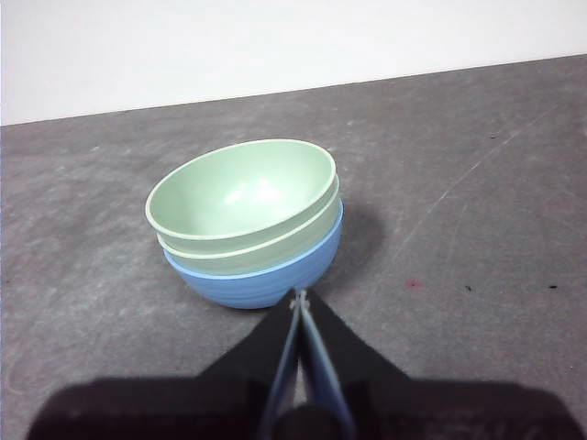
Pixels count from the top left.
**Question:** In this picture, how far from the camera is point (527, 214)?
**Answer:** It's 34 cm away.

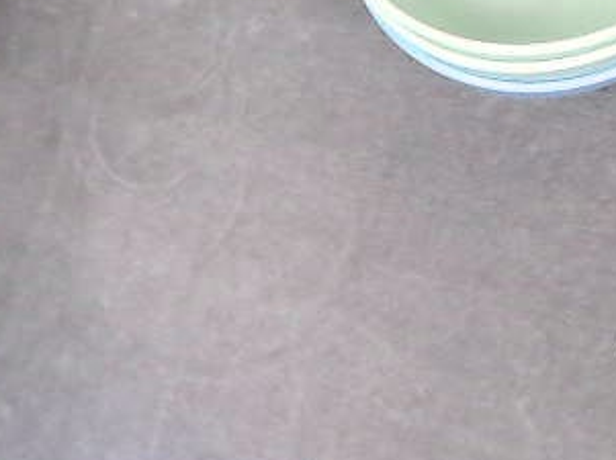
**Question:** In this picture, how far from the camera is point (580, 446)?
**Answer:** It's 33 cm away.

